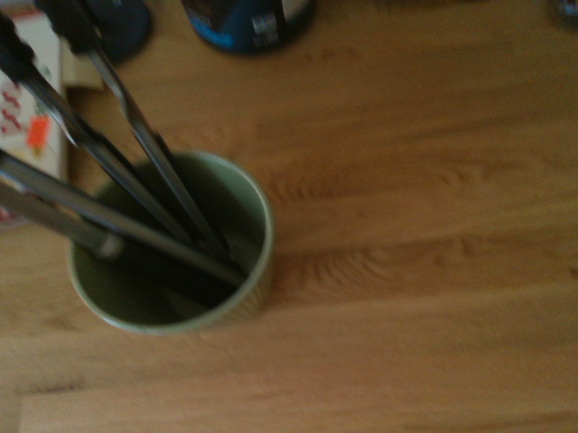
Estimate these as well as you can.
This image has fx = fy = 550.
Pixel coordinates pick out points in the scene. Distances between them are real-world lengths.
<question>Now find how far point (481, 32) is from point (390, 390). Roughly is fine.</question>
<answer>32 centimetres</answer>
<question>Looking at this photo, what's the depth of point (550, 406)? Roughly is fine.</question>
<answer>37 centimetres</answer>
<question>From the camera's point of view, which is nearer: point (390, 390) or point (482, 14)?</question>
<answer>Point (390, 390)</answer>
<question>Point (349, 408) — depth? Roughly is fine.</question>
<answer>38 centimetres</answer>
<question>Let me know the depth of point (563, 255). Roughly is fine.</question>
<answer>40 centimetres</answer>
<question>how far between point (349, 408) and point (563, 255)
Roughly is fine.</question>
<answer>19 centimetres</answer>
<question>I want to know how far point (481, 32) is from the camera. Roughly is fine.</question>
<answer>49 centimetres</answer>
